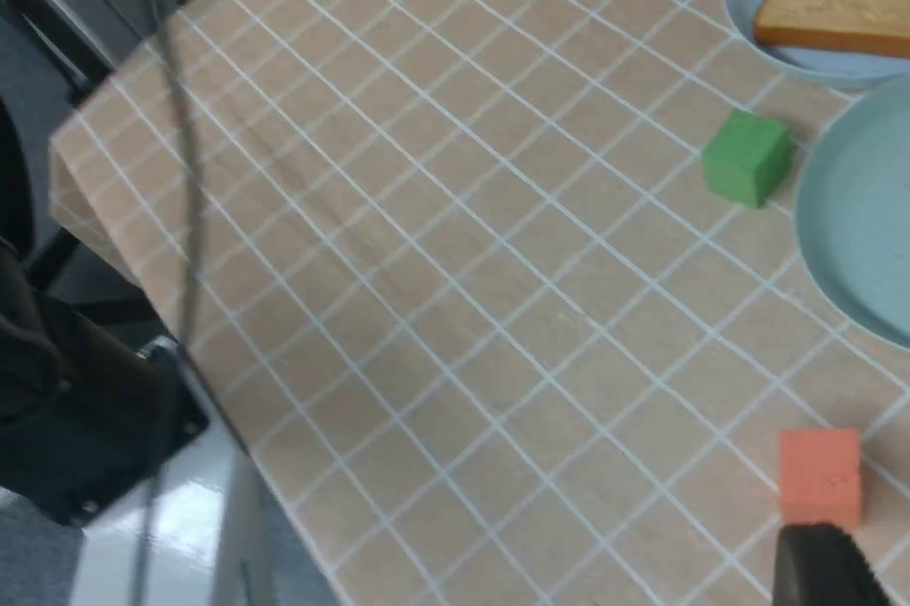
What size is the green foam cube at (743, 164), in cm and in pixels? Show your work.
Actual size ~ 4.7 cm
Edges: (730, 198), (762, 117)
Size in the image = sqrt((762 - 730)**2 + (198 - 117)**2) = 87 px
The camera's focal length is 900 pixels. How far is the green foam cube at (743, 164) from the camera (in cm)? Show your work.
Distance from the camera = focal length * actual size / size in the image = 900 * 4.7 / 87 = 48.6 cm
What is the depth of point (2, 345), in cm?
40.1
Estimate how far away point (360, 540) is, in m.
0.497
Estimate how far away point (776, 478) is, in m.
0.443
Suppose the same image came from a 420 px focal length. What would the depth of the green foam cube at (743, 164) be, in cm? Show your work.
Distance from the camera = focal length * actual size / size in the image = 420 * 4.7 / 87 = 22.7 cm
